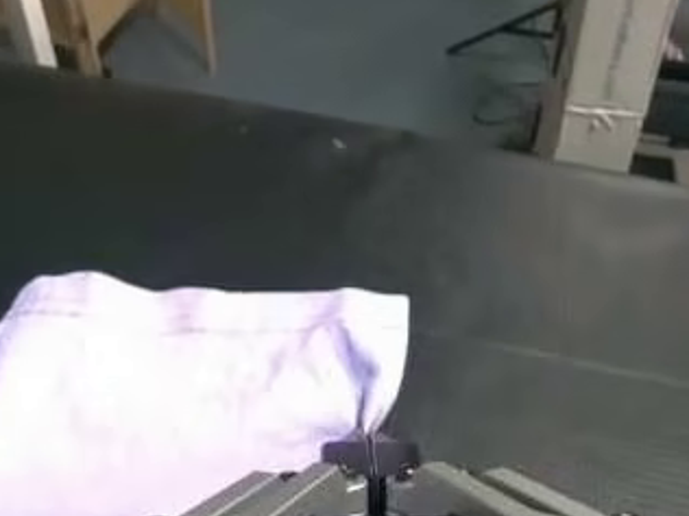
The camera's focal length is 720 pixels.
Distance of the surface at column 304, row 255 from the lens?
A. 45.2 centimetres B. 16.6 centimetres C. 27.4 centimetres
C. 27.4 centimetres
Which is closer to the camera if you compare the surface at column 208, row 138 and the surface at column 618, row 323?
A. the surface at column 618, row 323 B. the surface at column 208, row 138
A. the surface at column 618, row 323
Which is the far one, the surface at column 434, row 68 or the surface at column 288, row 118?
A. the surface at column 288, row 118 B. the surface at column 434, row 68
B. the surface at column 434, row 68
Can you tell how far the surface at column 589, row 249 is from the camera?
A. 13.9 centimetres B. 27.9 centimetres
B. 27.9 centimetres
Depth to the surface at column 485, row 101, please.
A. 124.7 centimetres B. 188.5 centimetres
B. 188.5 centimetres
